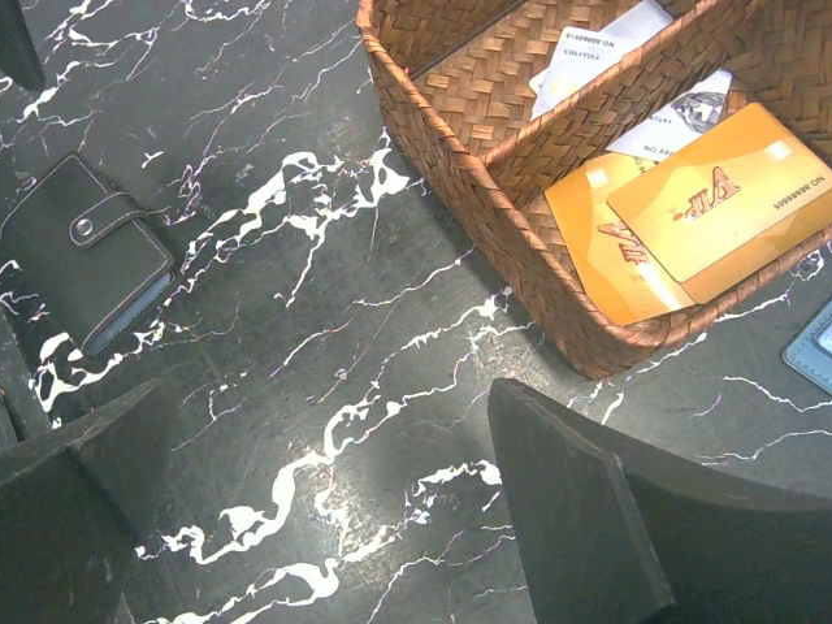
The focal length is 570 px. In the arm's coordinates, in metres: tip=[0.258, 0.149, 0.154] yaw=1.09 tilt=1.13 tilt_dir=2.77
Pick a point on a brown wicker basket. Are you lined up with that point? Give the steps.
Brown wicker basket: at (802, 48)
Spot straight below the gripper: (393, 422)
Error right in the picture ≈ 0.186 m
Error up in the picture ≈ 0.150 m
Picture right, in the arm's axes = (cos(yaw), sin(yaw)) = (cos(1.09), sin(1.09)) = (0.462, 0.887)
Picture up, in the arm's axes = (-sin(yaw), cos(yaw)) = (-0.887, 0.462)
Move = error right × picture right + error up × picture up = 0.186 × (0.462, 0.887) + 0.150 × (-0.887, 0.462) = (-0.047, 0.234) m
Target = tip + move = (0.258, 0.149) + (-0.047, 0.234) = (0.211, 0.383) m
Distance to move = √((-0.047)² + 0.234²) = 0.239 m
Lined up (within 0.02 m)? 0.239 ≥ 0.02, so no
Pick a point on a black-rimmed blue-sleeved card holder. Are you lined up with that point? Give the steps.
Black-rimmed blue-sleeved card holder: at (810, 358)
Spot straight below the gripper: (393, 422)
Error right in the picture ≈ 0.185 m
Error up in the picture ≈ 0.023 m
Picture right, in the arm's axes = (cos(yaw), sin(yaw)) = (cos(1.09), sin(1.09)) = (0.462, 0.887)
Picture up, in the arm's axes = (-sin(yaw), cos(yaw)) = (-0.887, 0.462)
Move = error right × picture right + error up × picture up = 0.185 × (0.462, 0.887) + 0.023 × (-0.887, 0.462) = (0.065, 0.175) m
Target = tip + move = (0.258, 0.149) + (0.065, 0.175) = (0.323, 0.324) m
Distance to move = √(0.065² + 0.175²) = 0.187 m
Lined up (within 0.02 m)? 0.187 ≥ 0.02, so no
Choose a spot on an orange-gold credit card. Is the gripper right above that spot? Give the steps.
Orange-gold credit card: at (745, 176)
Spot straight below the gripper: (393, 422)
Error right in the picture ≈ 0.172 m
Error up in the picture ≈ 0.109 m
Picture right, in the arm's axes = (cos(yaw), sin(yaw)) = (cos(1.09), sin(1.09)) = (0.462, 0.887)
Picture up, in the arm's axes = (-sin(yaw), cos(yaw)) = (-0.887, 0.462)
Move = error right × picture right + error up × picture up = 0.172 × (0.462, 0.887) + 0.109 × (-0.887, 0.462) = (-0.017, 0.203) m
Target = tip + move = (0.258, 0.149) + (-0.017, 0.203) = (0.241, 0.352) m
Distance to move = √((-0.017)² + 0.203²) = 0.204 m
Lined up (within 0.02 m)? 0.204 ≥ 0.02, so no
